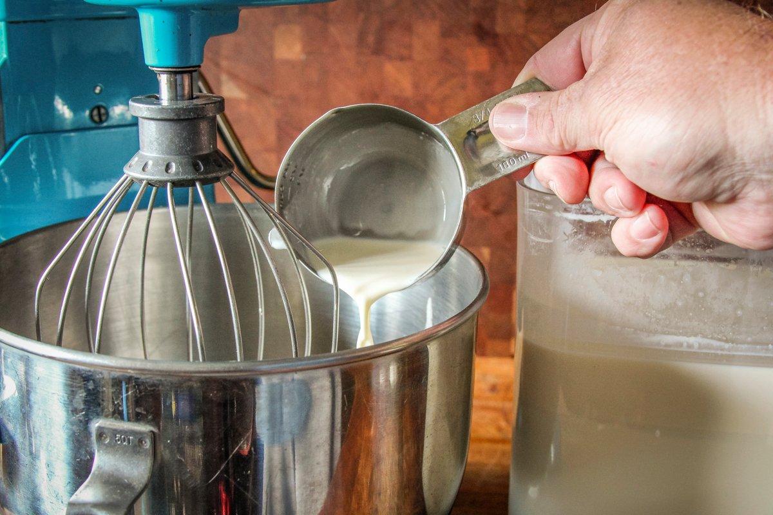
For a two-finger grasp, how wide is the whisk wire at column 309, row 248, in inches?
0.1in
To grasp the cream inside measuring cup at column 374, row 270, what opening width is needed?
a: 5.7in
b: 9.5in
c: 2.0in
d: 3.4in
c
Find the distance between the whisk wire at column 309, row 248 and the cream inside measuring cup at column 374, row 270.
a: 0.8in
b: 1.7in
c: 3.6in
b
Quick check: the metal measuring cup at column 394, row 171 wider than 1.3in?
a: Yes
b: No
a
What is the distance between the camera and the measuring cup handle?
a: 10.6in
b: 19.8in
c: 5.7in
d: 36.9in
b
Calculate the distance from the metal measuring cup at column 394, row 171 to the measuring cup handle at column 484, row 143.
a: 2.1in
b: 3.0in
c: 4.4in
a
